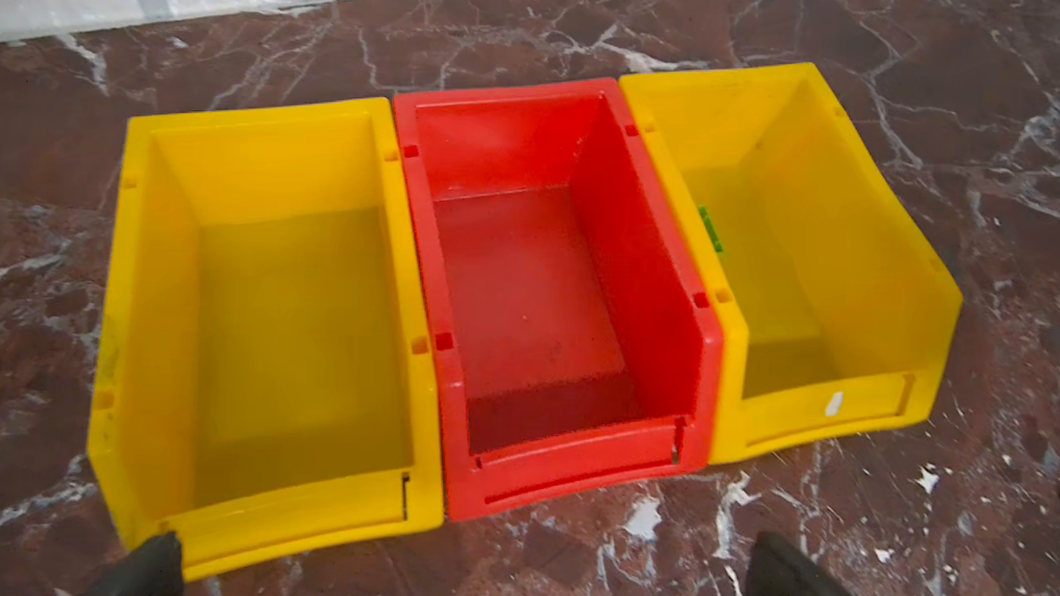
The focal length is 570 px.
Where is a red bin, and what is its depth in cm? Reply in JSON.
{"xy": [571, 318], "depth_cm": 31.8}
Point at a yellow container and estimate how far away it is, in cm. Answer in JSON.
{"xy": [266, 388], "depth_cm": 28.5}
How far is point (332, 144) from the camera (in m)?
0.289
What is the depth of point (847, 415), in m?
0.271
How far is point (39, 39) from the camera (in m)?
0.381
